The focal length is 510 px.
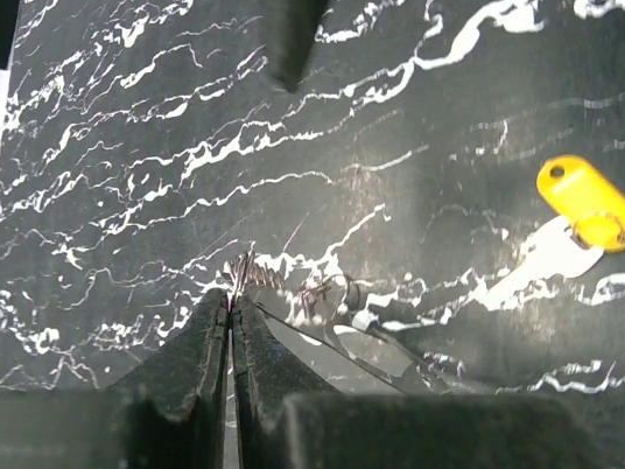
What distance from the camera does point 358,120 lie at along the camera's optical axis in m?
0.313

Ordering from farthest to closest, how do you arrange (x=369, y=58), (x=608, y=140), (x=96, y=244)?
(x=96, y=244) > (x=369, y=58) > (x=608, y=140)

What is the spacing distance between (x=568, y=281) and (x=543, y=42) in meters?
0.117

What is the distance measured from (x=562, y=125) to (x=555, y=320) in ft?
0.293

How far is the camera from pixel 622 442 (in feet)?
0.708

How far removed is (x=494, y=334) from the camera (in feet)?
0.815

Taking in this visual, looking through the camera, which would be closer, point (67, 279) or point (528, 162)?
point (528, 162)

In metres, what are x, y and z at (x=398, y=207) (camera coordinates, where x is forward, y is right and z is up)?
(0.288, 0.046, 0.015)

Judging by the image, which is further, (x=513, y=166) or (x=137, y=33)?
(x=137, y=33)

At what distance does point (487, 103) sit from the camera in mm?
272

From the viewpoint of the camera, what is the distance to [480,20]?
0.283 m

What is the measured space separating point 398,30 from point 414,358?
189 mm

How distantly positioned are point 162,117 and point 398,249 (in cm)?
25.3

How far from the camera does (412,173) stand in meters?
0.288

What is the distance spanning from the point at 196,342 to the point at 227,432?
0.250 meters

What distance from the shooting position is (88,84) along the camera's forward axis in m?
0.515

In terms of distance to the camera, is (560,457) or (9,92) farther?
(9,92)

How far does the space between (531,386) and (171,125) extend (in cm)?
32.3

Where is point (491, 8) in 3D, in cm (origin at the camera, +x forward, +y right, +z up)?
(28.1, 9.3, 11.9)

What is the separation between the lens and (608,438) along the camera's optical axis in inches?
8.59

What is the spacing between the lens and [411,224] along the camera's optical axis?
0.282 metres

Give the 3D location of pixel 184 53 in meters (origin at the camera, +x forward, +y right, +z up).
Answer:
(0.427, -0.111, 0.157)

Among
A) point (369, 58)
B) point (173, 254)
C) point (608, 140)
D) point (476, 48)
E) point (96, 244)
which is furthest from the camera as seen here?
point (96, 244)
